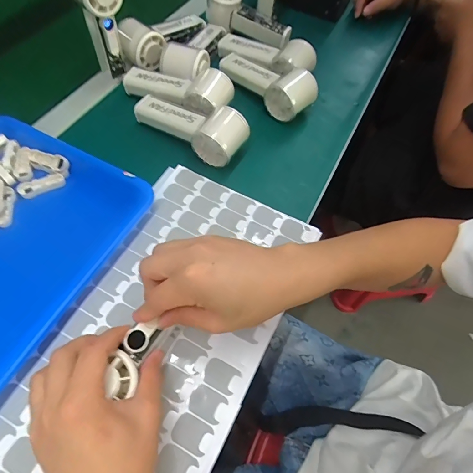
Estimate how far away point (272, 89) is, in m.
0.484
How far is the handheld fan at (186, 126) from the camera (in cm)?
45.1
